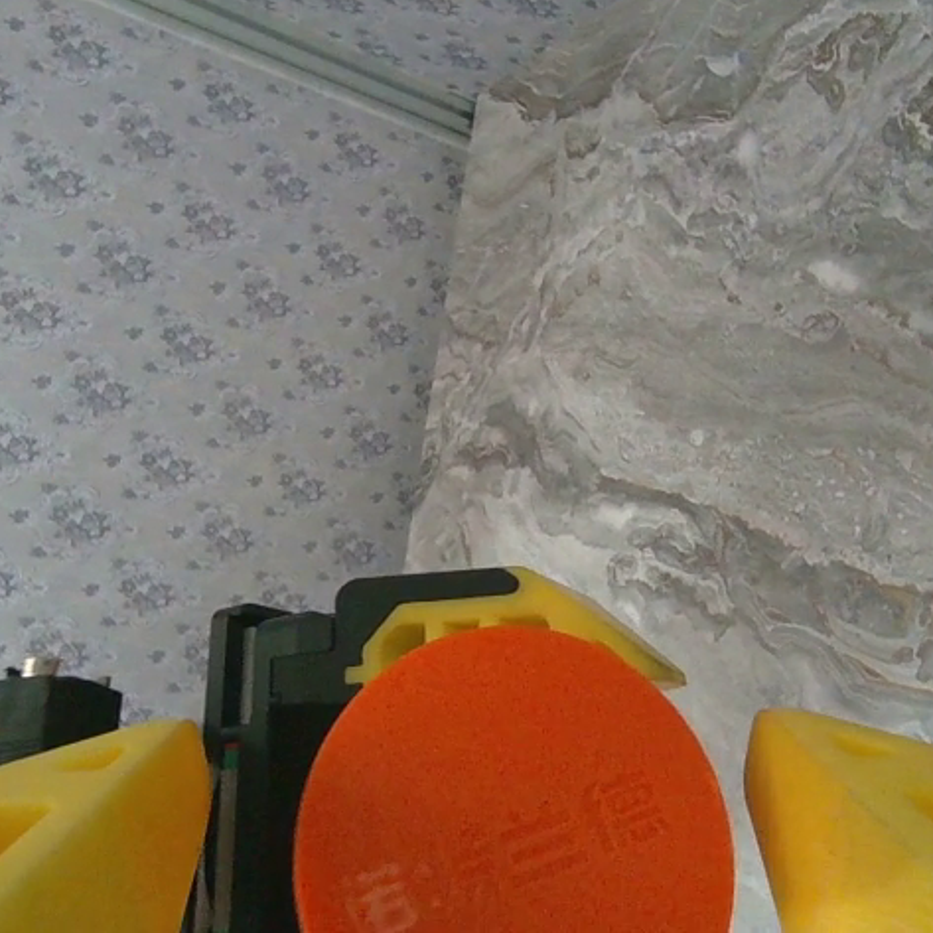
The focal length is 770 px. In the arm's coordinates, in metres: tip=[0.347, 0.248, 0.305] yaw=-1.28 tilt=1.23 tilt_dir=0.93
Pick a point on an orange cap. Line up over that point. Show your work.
Orange cap: at (515, 795)
Where the gripper would land: (476, 752)
Error right in the picture ≈ 0.012 m
Error up in the picture ≈ -0.005 m
Picture right, in the arm's axes = (cos(yaw), sin(yaw)) = (cos(-1.28), sin(-1.28)) = (0.287, -0.958)
Picture up, in the arm's axes = (-sin(yaw), cos(yaw)) = (0.958, 0.287)
Move = error right × picture right + error up × picture up = 0.012 × (0.287, -0.958) + (-0.005) × (0.958, 0.287) = (-0.001, -0.013) m
Target = tip + move = (0.347, 0.248) + (-0.001, -0.013) = (0.346, 0.235) m
Distance to move = √((-0.001)² + (-0.013)²) = 0.013 m
Already lined up (within 0.02 m)? 0.013 < 0.02, so yes
